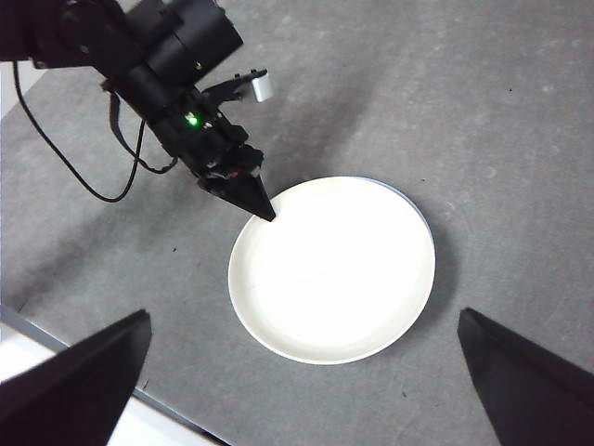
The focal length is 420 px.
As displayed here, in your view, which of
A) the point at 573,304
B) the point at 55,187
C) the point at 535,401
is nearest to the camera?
the point at 535,401

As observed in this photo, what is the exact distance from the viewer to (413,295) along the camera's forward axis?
0.41 meters

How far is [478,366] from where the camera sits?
110mm

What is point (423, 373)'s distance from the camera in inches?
15.30

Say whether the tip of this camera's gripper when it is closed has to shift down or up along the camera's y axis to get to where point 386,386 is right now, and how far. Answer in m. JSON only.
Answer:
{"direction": "down", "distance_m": 0.123}

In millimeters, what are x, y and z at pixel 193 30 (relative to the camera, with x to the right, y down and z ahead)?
(-86, -149, 327)

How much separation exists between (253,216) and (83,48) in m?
0.24

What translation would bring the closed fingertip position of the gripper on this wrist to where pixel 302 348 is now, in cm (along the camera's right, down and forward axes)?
(-0.3, 9.5, 28.9)

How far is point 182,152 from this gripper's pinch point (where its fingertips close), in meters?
0.29

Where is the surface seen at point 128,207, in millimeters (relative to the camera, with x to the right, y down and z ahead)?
(-239, -19, 571)

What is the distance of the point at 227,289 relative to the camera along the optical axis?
47.8 cm

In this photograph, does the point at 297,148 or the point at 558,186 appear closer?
the point at 558,186

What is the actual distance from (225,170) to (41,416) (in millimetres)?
337

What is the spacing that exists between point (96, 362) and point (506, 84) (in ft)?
1.83

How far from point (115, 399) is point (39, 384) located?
0.087ft

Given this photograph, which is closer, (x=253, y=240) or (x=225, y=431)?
(x=225, y=431)

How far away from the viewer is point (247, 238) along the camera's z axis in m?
0.48

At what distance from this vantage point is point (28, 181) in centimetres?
64.4

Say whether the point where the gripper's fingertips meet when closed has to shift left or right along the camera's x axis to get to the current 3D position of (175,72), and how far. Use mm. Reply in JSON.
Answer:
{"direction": "left", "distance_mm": 105}

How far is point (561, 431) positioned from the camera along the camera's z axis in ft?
0.26

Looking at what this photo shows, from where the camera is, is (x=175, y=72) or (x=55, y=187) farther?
(x=55, y=187)

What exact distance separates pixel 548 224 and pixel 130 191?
517 millimetres

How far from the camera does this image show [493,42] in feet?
1.83

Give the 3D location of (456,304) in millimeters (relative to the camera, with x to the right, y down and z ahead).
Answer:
(149, 81, 411)

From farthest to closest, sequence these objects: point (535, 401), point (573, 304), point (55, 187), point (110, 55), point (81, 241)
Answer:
1. point (55, 187)
2. point (81, 241)
3. point (573, 304)
4. point (110, 55)
5. point (535, 401)

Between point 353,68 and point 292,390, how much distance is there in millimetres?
436

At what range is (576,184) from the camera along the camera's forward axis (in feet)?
1.44
